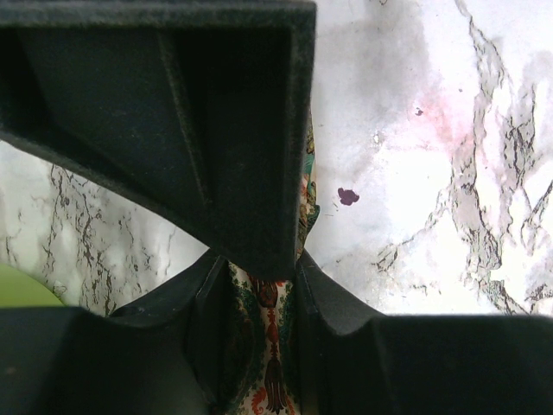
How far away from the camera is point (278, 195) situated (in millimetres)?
81

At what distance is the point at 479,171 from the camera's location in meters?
0.151

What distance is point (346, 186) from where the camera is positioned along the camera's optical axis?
152 mm

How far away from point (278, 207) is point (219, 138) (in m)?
0.022

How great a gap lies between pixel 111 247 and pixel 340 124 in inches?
4.68

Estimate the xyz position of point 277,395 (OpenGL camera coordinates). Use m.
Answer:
(0.000, -0.062, -0.113)

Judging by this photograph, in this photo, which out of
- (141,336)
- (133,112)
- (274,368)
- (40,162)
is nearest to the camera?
(141,336)

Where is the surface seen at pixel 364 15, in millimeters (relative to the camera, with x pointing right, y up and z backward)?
(39, 88, -152)

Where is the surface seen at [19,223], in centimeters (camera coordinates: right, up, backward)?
(-12.1, -0.6, -15.6)

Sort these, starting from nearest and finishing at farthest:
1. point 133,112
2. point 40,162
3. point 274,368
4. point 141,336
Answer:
point 141,336 < point 133,112 < point 274,368 < point 40,162

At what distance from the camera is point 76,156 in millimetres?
72

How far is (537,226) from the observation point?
15.1cm

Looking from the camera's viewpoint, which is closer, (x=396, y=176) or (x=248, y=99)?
(x=248, y=99)

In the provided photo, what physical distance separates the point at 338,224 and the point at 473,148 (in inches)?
2.76

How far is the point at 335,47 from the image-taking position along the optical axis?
5.99 inches

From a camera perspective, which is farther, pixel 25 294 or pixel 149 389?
pixel 25 294

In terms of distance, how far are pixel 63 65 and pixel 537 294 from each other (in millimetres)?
191

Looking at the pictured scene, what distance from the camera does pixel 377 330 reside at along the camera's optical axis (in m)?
0.034

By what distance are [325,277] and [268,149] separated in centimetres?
4.9

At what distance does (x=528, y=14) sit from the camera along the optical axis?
150 mm

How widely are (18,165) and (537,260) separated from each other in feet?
0.792

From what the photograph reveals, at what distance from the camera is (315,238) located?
153mm

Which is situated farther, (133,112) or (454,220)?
(454,220)
